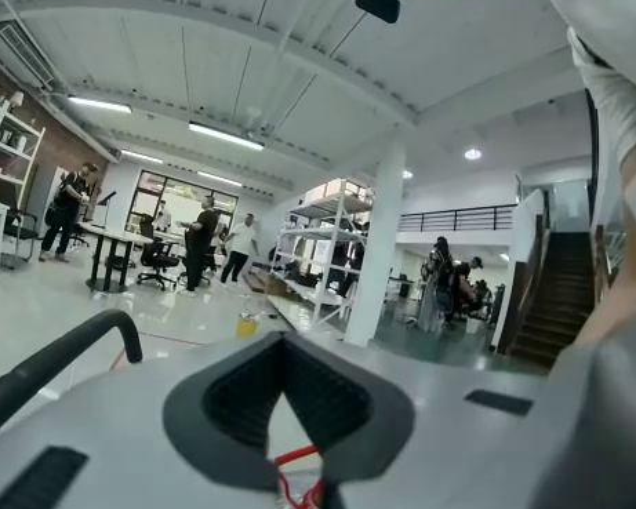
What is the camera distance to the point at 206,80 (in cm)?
178.5

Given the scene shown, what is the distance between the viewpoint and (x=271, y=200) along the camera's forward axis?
5.183 meters

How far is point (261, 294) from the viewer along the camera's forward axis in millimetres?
4425

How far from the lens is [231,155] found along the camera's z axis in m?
3.847

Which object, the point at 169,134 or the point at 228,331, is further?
the point at 169,134

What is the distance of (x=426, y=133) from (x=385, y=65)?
0.878 m

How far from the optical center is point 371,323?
2343mm

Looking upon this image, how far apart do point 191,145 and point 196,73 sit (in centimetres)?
224.2

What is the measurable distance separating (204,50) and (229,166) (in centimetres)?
302.1

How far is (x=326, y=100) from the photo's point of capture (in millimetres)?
2095

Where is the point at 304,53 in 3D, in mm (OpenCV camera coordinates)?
(-57, -1733, 1326)

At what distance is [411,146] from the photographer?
2356 mm

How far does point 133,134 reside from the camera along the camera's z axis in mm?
3011

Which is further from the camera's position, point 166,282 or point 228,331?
point 166,282

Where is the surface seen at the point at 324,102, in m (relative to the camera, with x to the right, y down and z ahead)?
(0.135, -1.823, 2.145)

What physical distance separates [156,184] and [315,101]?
171.01 inches

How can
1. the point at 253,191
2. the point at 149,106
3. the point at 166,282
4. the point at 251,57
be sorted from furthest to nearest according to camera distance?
1. the point at 253,191
2. the point at 166,282
3. the point at 149,106
4. the point at 251,57

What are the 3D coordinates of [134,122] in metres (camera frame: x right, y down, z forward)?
(-3.447, -2.494, 2.555)

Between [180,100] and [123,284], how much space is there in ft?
9.217

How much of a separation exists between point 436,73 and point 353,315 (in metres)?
2.612

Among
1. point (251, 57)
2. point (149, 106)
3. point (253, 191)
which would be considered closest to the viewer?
point (251, 57)

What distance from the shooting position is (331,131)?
2762 millimetres

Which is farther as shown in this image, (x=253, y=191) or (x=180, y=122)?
(x=253, y=191)
